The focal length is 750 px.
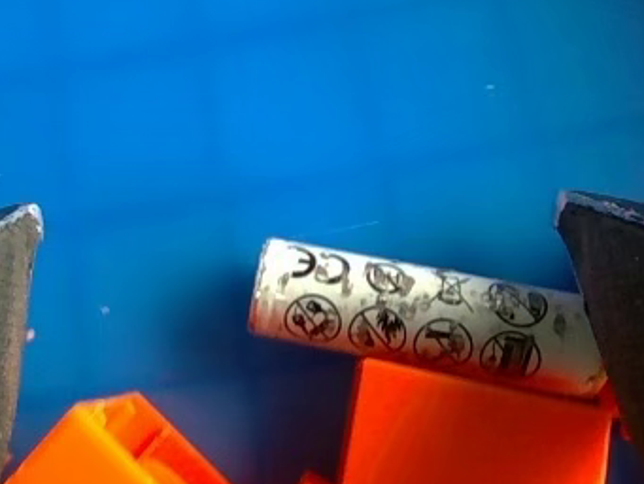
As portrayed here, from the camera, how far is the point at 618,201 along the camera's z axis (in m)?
0.095

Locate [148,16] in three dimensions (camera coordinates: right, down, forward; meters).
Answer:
(-0.029, -0.037, 0.119)

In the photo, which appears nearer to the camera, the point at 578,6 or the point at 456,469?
the point at 456,469

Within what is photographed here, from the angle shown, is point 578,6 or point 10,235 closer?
point 10,235

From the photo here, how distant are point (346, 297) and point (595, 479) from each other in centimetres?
3.7

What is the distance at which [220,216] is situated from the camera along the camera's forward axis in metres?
0.113

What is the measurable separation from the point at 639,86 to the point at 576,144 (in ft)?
0.045

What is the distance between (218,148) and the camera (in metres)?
0.115

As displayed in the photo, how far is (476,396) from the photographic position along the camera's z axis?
10.1 centimetres

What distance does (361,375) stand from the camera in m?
0.101

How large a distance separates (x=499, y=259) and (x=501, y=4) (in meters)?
0.040

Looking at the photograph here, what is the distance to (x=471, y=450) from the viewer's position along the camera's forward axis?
0.328ft

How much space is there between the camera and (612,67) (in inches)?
4.72

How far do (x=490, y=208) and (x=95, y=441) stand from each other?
0.066 meters

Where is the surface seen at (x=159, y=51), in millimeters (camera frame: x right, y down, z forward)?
(-26, -31, 117)

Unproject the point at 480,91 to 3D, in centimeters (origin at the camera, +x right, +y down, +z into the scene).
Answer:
(2.4, -2.3, 11.8)

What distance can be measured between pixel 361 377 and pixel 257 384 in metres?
0.019

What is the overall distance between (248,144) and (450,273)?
3.6cm

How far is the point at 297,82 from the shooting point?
0.384 feet

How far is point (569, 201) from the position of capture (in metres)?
0.101
